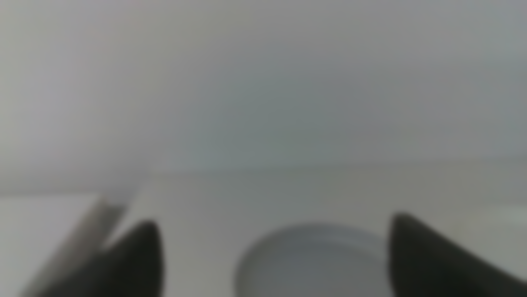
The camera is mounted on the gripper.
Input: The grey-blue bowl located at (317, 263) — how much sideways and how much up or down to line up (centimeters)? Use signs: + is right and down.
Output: [5.7, 19.9]
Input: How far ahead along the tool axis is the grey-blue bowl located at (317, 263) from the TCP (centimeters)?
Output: 24.7
